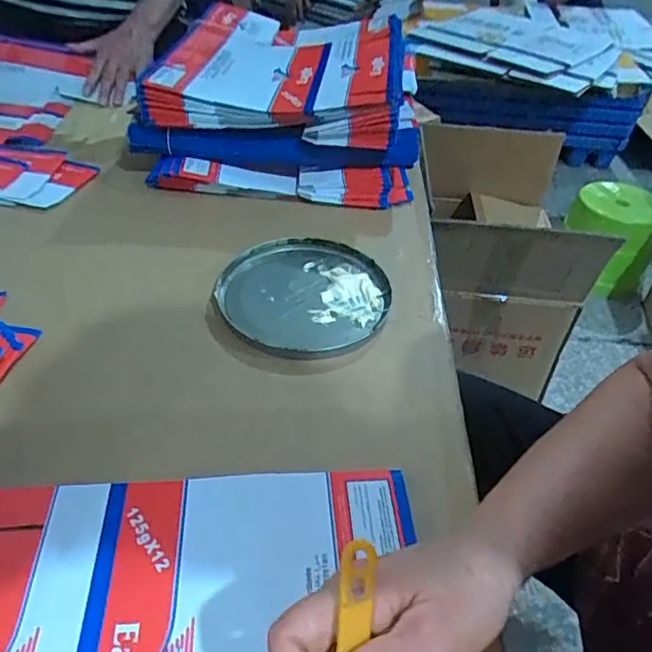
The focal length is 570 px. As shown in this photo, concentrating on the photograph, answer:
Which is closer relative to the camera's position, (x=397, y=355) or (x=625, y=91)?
(x=397, y=355)

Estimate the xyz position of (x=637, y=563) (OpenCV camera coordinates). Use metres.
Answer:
(0.232, 0.177, 0.434)

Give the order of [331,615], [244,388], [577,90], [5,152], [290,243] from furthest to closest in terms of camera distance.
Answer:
[577,90] → [5,152] → [290,243] → [244,388] → [331,615]

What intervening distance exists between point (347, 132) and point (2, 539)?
0.514 metres

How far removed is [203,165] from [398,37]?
1.149 ft

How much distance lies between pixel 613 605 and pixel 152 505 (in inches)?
13.57

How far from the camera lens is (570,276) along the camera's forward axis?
1105mm

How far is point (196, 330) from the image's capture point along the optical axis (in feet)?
1.693

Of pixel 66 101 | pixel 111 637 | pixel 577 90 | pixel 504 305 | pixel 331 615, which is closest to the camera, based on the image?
pixel 331 615

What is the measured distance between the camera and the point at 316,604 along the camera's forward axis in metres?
0.244

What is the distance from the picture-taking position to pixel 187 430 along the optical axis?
0.441m

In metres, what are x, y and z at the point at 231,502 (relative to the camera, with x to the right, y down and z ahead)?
(-0.064, 0.119, 0.389)

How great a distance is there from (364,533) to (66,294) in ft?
1.760

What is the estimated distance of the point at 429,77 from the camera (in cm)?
208.1

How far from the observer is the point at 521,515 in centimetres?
29.6

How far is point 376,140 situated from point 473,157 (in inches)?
31.89

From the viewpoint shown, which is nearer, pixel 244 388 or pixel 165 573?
pixel 165 573

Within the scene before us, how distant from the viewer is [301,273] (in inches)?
23.39

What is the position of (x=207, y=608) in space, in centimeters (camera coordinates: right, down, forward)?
(-7.0, 16.8, 34.2)

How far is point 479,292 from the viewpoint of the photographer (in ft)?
3.667

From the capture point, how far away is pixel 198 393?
467 mm

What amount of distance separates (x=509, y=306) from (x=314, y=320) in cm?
71.8

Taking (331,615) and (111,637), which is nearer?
(331,615)
